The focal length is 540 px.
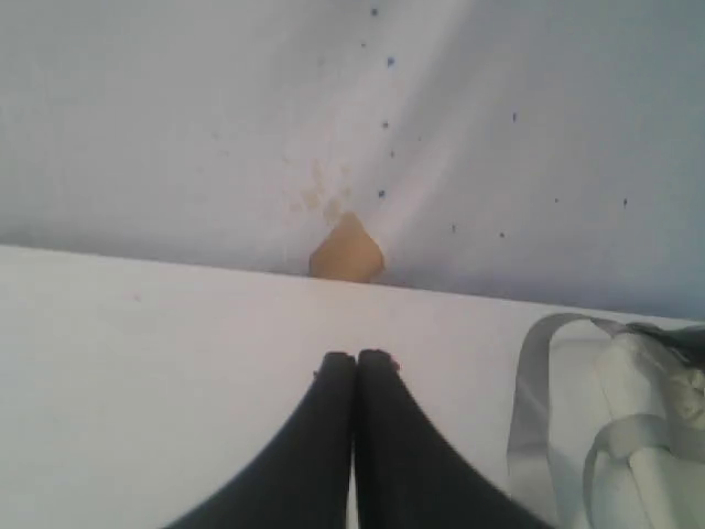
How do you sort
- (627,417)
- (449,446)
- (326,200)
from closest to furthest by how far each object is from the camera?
1. (449,446)
2. (627,417)
3. (326,200)

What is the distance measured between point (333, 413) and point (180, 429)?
50.0 centimetres

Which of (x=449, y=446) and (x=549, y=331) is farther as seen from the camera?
(x=549, y=331)

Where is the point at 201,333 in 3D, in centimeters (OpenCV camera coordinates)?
(-18.4, 11.3, 66.1)

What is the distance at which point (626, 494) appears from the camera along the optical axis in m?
0.502

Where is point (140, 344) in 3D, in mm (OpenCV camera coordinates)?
(-246, 121, 633)

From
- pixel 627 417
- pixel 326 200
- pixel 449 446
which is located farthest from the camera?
pixel 326 200

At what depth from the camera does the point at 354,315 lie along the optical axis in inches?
28.41

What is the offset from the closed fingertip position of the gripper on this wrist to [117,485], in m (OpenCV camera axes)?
(-0.204, 0.179, 0.352)

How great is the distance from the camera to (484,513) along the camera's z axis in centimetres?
6.3

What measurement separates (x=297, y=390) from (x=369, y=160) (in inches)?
12.85

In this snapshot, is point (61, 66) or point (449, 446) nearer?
point (449, 446)

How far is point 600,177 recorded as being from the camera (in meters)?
0.755

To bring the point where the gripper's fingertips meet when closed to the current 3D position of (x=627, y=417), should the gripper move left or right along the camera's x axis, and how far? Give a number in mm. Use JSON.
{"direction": "right", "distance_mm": 281}

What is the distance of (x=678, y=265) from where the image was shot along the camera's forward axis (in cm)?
83.2

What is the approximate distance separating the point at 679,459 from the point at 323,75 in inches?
22.31

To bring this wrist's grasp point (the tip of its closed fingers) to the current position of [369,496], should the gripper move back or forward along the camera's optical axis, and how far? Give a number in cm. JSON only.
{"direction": "back", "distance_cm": 3.3}

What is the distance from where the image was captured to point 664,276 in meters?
0.843

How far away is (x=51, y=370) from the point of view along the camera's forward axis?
58.2cm

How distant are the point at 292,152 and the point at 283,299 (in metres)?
0.201

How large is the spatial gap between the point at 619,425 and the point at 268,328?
40.6cm

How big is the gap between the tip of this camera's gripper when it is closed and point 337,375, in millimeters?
20

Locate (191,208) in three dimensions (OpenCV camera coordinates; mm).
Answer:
(-235, -46, 793)

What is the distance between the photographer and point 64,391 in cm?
56.0

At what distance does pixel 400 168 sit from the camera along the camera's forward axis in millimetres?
754
